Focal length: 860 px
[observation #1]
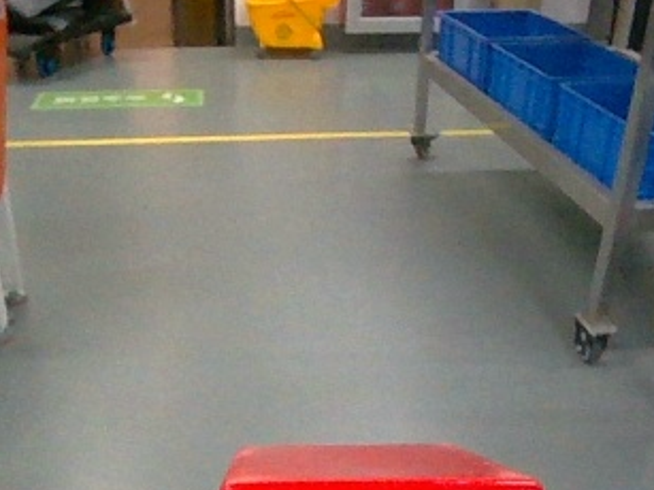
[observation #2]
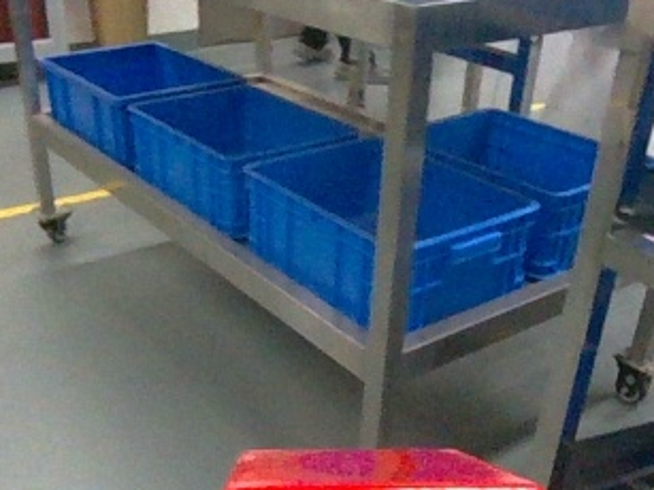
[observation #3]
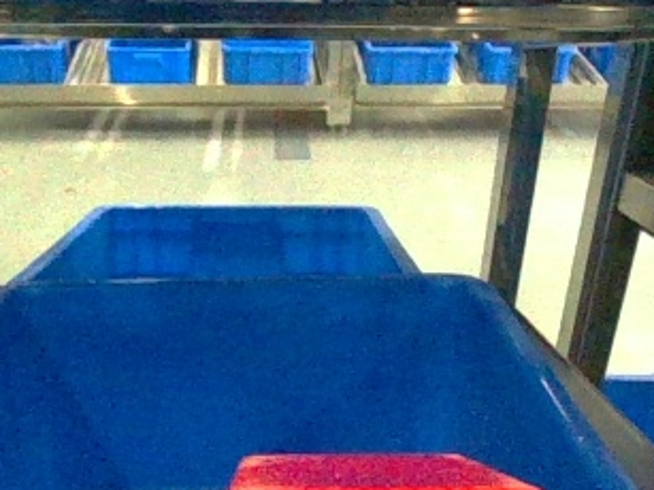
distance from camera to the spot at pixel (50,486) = 0.57 meters
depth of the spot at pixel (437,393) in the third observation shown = 0.61 meters
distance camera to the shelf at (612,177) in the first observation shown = 2.01 meters
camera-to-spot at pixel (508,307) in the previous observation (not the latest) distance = 1.44 meters
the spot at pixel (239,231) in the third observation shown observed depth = 1.04 meters
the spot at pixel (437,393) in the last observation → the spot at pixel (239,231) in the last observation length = 0.48 meters
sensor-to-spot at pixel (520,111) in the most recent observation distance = 0.99 meters
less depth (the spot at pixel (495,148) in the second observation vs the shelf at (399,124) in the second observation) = the shelf at (399,124) in the second observation
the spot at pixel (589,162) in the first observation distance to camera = 2.12 meters
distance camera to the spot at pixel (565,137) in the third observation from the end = 2.23 meters
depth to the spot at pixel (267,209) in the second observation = 1.52 meters
